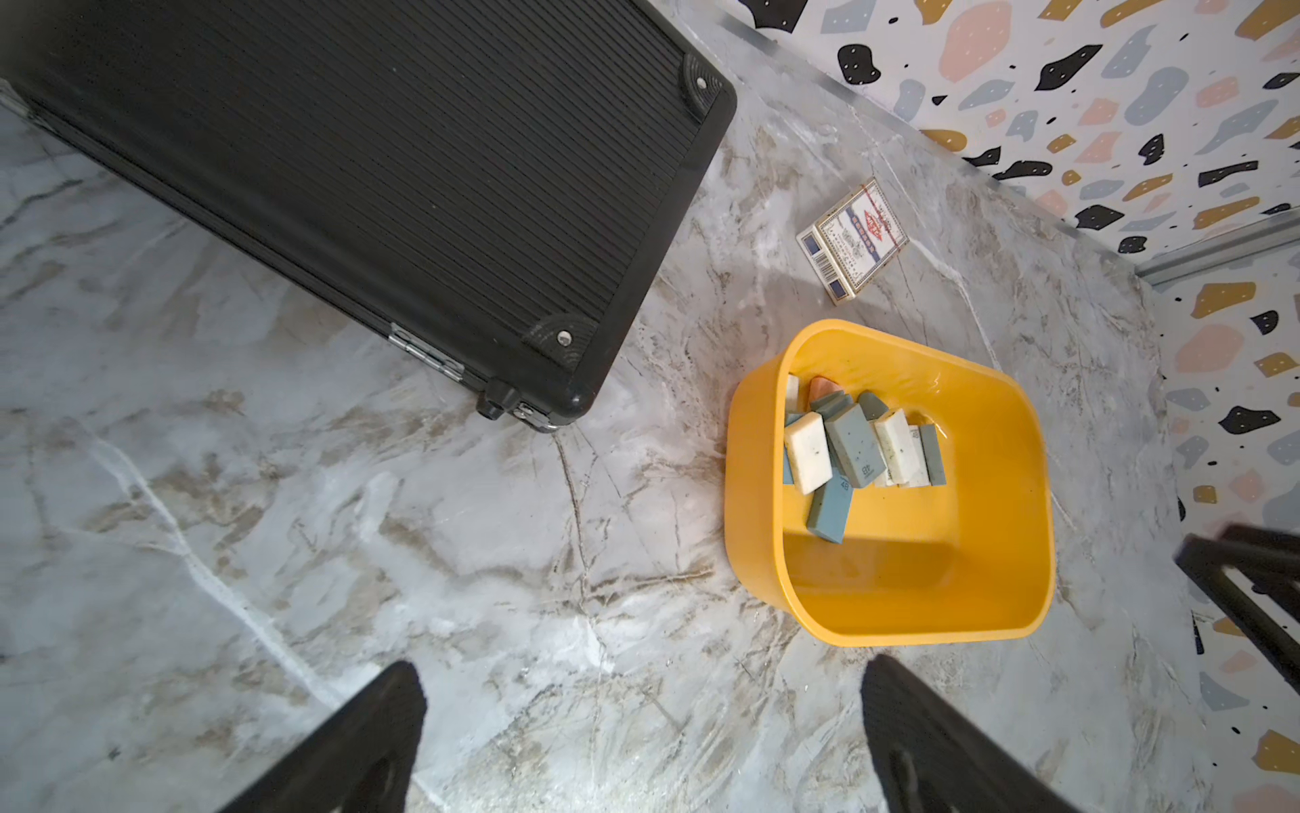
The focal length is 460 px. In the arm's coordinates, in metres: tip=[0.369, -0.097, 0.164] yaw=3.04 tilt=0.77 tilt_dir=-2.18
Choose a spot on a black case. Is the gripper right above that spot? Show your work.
Black case: at (453, 159)
Going straight down, the gripper lands at: (515, 584)
Gap right in the image ≈ -0.043 m
Gap up in the image ≈ 0.164 m
Image right, in the arm's axes = (cos(yaw), sin(yaw)) = (cos(3.04), sin(3.04)) = (-0.995, 0.101)
Image up, in the arm's axes = (-sin(yaw), cos(yaw)) = (-0.101, -0.995)
Move = gap right * image right + gap up * image up = -0.043 * (-0.995, 0.101) + 0.164 * (-0.101, -0.995) = (0.026, -0.168) m
Goal = tip + move = (0.369, -0.097) + (0.026, -0.168) = (0.395, -0.265) m
Distance to move = sqrt(0.026^2 + (-0.168)^2) = 0.170 m
Lined up (within 0.02 m)? 0.170 >= 0.02, so no
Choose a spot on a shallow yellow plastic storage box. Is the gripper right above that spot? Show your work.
Shallow yellow plastic storage box: at (941, 568)
Going straight down, the gripper lands at: (515, 584)
Gap right in the image ≈ 0.320 m
Gap up in the image ≈ -0.008 m (as if seen from straight overhead; perspective puts the point's pixel above the landing spot)
Image right, in the arm's axes = (cos(yaw), sin(yaw)) = (cos(3.04), sin(3.04)) = (-0.995, 0.101)
Image up, in the arm's axes = (-sin(yaw), cos(yaw)) = (-0.101, -0.995)
Move = gap right * image right + gap up * image up = 0.320 * (-0.995, 0.101) + (-0.008) * (-0.101, -0.995) = (-0.318, 0.040) m
Goal = tip + move = (0.369, -0.097) + (-0.318, 0.040) = (0.051, -0.057) m
Distance to move = sqrt((-0.318)^2 + 0.040^2) = 0.321 m
Lined up (within 0.02 m)? 0.321 >= 0.02, so no
